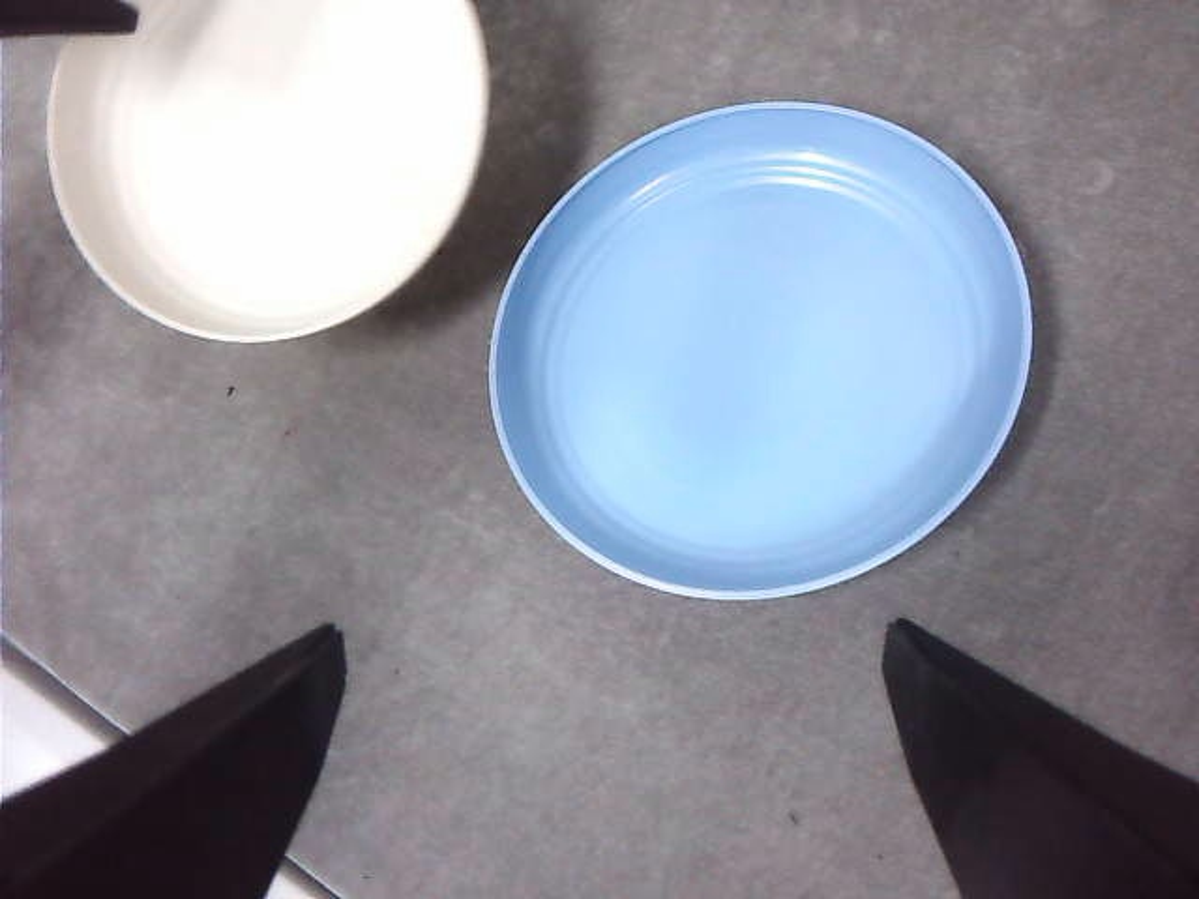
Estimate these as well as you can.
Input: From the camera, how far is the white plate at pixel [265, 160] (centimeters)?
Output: 39.8 cm or so.
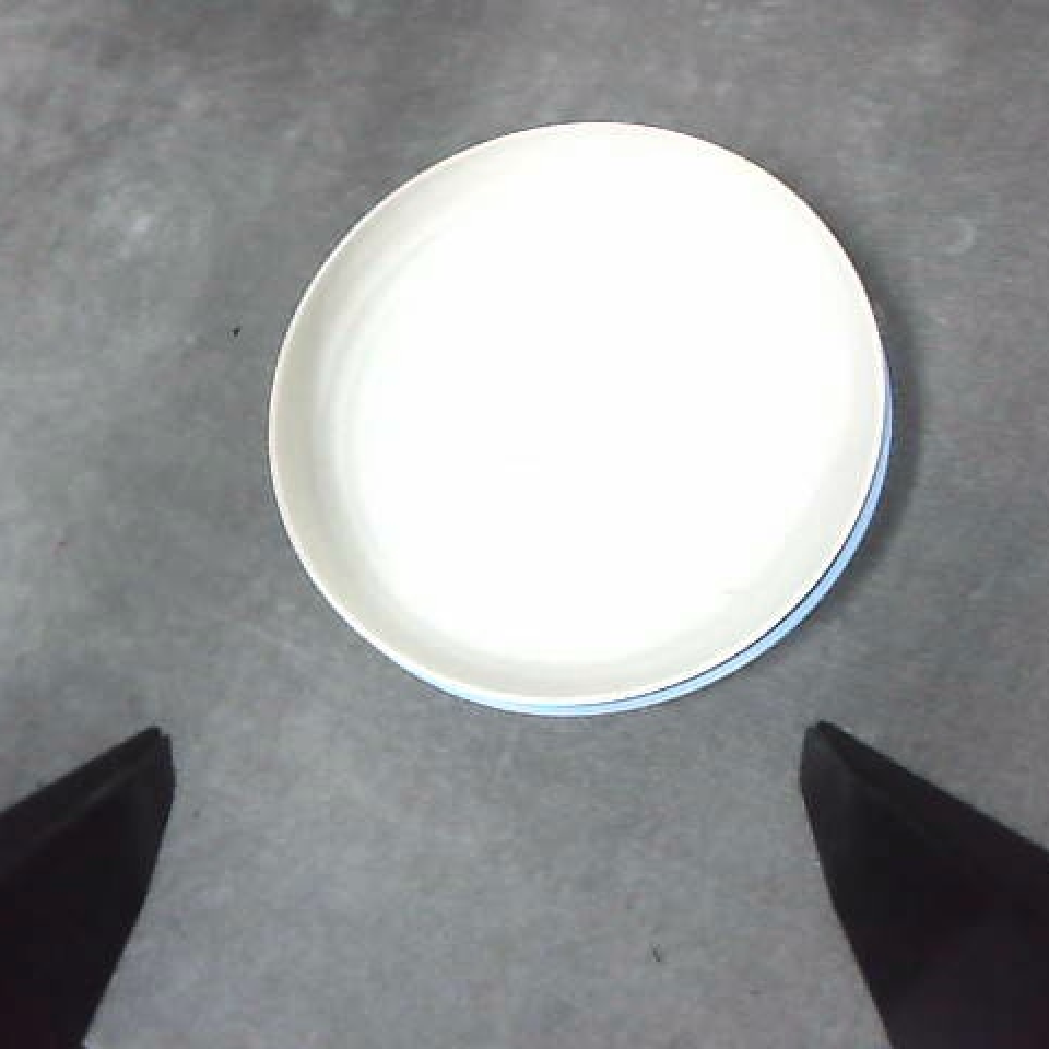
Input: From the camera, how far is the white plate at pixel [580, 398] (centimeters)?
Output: 35.8 cm or so.
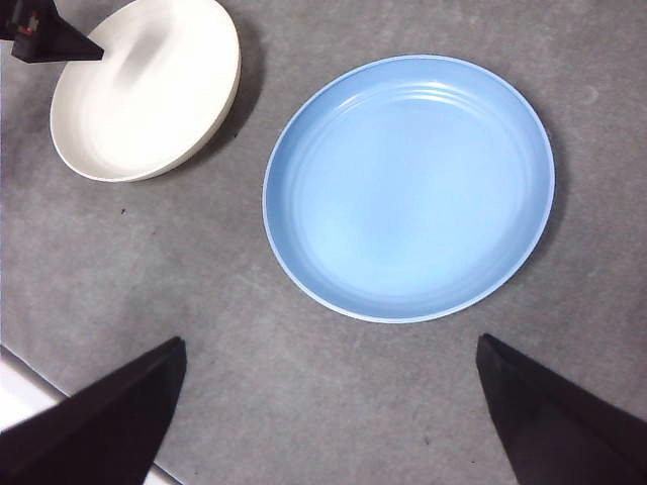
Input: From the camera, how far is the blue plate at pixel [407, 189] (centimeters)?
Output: 33.4 cm or so.
